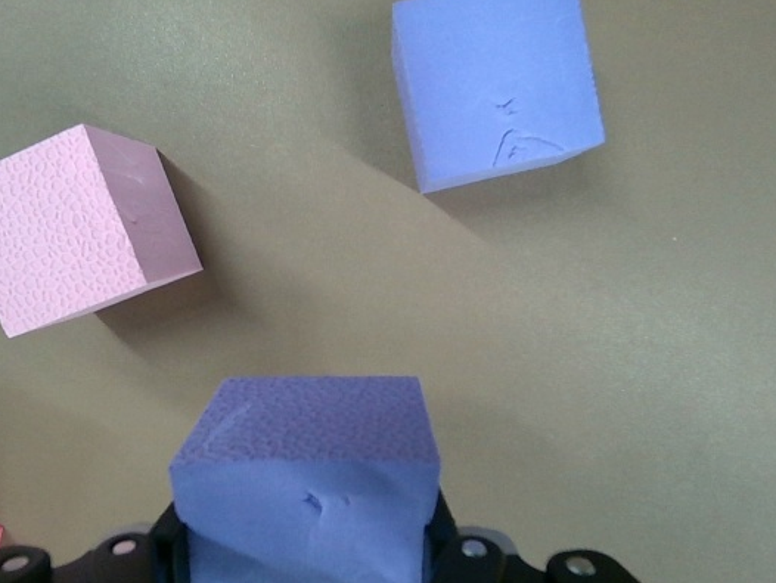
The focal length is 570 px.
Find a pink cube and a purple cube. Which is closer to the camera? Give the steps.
Pink cube: at (64, 228), depth ≈ 20.4 cm
Purple cube: at (309, 501), depth ≈ 12.6 cm
Compare the depths: 12.6 < 20.4
Closer: purple cube
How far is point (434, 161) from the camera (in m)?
0.193
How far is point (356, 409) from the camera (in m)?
0.148
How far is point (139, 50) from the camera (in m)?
0.256
